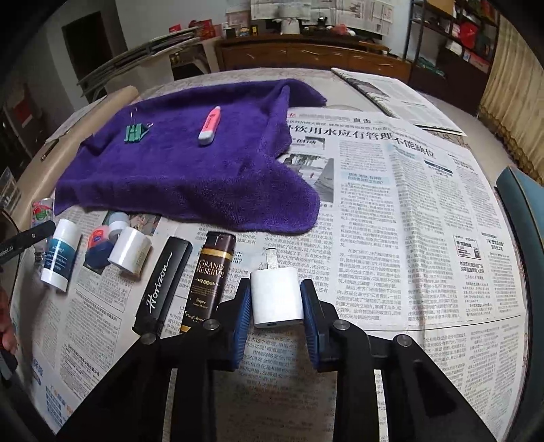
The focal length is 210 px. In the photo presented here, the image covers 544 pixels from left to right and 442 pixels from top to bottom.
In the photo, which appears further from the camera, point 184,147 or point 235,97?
point 235,97

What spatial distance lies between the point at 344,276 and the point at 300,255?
0.034 metres

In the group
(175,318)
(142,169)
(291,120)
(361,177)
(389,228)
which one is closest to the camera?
(175,318)

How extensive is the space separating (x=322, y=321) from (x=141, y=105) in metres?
0.423

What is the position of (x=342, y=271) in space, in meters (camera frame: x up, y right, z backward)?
(-0.026, 0.045, -0.137)

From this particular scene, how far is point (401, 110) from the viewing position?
25.4 cm

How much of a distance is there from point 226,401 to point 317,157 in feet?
0.711

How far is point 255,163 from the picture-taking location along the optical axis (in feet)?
0.451

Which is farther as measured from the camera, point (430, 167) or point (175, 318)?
point (430, 167)

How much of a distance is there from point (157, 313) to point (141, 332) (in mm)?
21

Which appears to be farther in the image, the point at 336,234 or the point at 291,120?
the point at 291,120

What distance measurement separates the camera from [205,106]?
0.269 meters

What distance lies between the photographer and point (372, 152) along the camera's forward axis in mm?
197

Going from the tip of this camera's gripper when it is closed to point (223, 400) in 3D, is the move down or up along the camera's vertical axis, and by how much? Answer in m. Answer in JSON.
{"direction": "down", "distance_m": 0.067}

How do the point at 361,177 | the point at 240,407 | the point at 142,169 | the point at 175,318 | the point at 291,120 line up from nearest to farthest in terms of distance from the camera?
the point at 240,407 → the point at 175,318 → the point at 361,177 → the point at 142,169 → the point at 291,120

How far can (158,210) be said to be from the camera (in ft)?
0.526

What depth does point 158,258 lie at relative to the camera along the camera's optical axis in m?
0.136

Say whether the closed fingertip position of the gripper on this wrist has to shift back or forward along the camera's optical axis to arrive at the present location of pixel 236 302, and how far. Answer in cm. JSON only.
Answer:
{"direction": "back", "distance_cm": 3.8}

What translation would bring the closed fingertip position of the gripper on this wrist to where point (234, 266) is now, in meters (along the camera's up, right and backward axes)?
(0.013, -0.030, -0.013)

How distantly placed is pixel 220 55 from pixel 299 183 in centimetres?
213.5

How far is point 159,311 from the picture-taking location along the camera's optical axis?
0.118m

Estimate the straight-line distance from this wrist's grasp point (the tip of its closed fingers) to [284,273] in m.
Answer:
0.028

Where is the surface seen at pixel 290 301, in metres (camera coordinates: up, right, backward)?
(-0.033, 0.007, -0.098)

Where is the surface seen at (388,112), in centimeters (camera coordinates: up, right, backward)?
(18.2, 17.1, -24.8)

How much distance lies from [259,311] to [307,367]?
5.2 cm

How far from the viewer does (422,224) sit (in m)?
0.149

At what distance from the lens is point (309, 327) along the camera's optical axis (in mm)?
83
